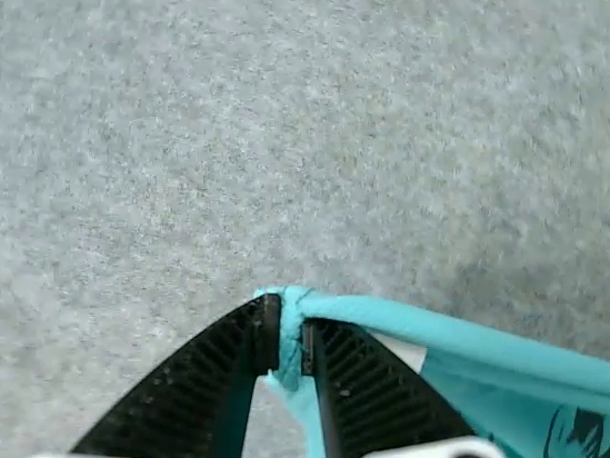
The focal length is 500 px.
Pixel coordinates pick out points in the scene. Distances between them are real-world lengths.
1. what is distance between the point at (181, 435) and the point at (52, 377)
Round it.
Close to 23 cm.
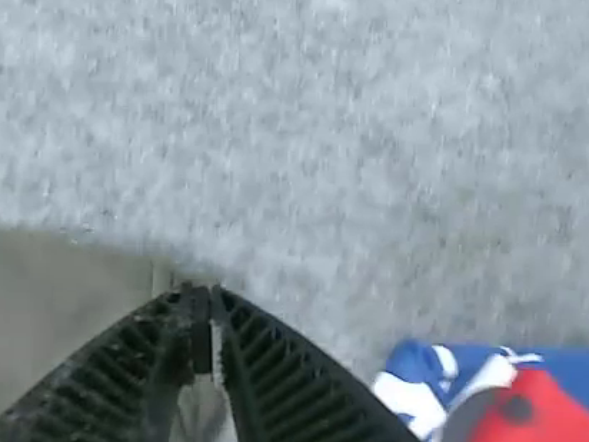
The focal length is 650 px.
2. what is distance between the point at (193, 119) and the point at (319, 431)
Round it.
Close to 16 cm.
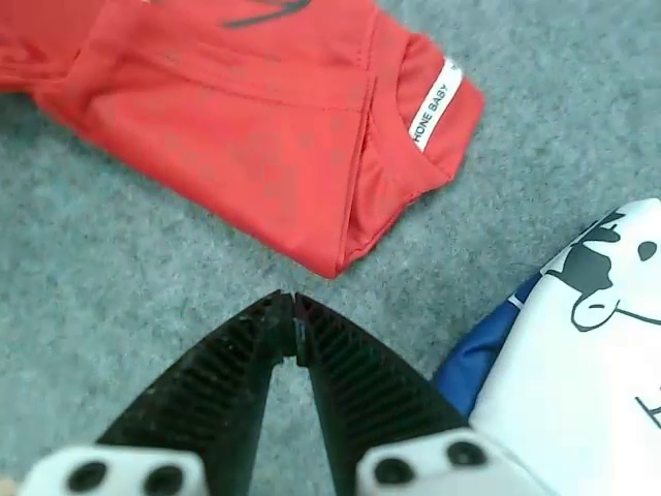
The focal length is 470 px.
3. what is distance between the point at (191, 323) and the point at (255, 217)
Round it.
Close to 6 cm.
